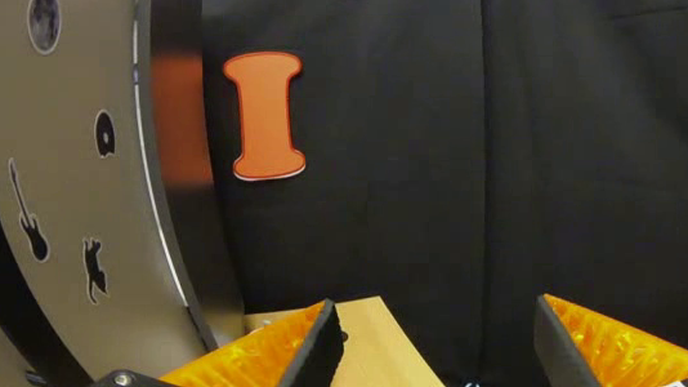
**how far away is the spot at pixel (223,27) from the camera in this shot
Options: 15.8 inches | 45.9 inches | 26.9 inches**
26.9 inches

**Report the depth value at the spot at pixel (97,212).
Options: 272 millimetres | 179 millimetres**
272 millimetres

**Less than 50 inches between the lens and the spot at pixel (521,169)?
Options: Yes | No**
Yes

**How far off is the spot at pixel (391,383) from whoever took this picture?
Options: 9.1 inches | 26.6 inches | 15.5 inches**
26.6 inches

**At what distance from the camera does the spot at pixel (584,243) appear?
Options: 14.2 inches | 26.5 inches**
26.5 inches

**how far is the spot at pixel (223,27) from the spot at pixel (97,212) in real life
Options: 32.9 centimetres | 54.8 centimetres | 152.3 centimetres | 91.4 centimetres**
54.8 centimetres

